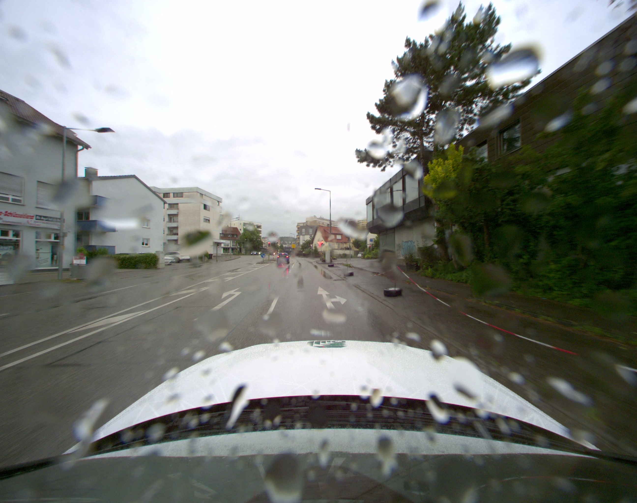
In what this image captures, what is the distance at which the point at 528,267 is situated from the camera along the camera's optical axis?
789 centimetres

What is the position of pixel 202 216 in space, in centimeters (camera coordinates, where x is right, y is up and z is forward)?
(-2648, 723, 5235)

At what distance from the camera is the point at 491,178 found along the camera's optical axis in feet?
25.1

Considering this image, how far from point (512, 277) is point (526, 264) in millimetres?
623

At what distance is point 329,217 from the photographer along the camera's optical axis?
1188 inches

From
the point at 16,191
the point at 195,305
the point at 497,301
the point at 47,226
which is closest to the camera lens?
the point at 497,301

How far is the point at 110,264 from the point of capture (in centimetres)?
2179

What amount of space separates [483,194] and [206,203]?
56459mm

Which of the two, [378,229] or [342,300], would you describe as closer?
[342,300]

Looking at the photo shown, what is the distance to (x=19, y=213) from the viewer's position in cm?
1452

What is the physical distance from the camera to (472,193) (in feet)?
24.9

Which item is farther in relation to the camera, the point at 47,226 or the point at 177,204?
the point at 177,204

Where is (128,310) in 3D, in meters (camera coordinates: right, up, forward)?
(-5.10, -1.57, 6.23)

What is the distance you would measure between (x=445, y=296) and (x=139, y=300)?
379 inches

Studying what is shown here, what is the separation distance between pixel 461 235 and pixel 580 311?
630 centimetres

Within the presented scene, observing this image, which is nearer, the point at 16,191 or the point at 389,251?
the point at 16,191

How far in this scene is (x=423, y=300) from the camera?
22.0ft

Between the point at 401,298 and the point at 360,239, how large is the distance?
68.2 m

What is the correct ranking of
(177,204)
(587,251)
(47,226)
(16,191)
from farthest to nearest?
(177,204) > (47,226) > (16,191) > (587,251)

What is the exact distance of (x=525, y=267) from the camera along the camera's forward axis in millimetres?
8042

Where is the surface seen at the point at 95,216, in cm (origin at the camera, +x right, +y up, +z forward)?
(-2510, 359, 2627)

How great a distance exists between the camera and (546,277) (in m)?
6.70

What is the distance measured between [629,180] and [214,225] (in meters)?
65.0
